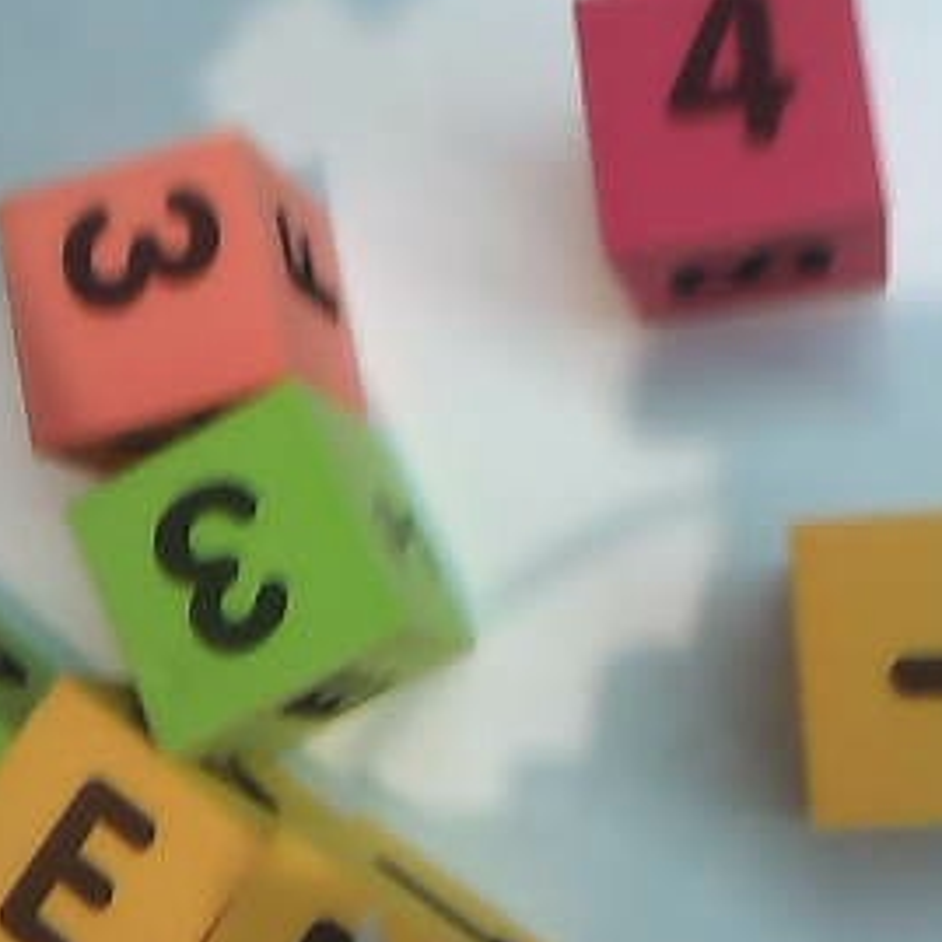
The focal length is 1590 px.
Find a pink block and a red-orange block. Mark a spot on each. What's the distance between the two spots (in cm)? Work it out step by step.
Pink block: pixel (726, 96), depth: about 28.3 cm
Red-orange block: pixel (173, 274), depth: about 29.8 cm
Gap in the image plane: about 10.6 cm
Depth gap = 29.8 - 28.3 = 1.5 cm
Total distance = sqrt(gap in the image plane^2 + depth gap^2) = sqrt(10.6^2 + 1.5^2) = 10.7 cm
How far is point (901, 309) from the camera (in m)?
0.321
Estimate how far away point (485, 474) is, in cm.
33.2
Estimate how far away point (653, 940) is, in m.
0.307
